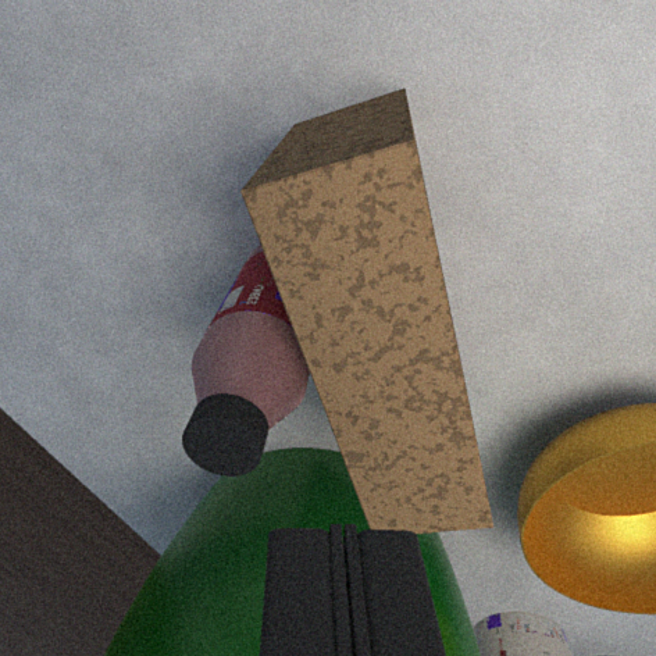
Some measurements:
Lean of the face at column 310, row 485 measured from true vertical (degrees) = 13
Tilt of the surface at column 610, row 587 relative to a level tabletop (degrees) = 81
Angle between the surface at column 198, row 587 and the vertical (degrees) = 5
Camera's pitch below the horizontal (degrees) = 58
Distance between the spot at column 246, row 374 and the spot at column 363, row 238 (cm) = 7
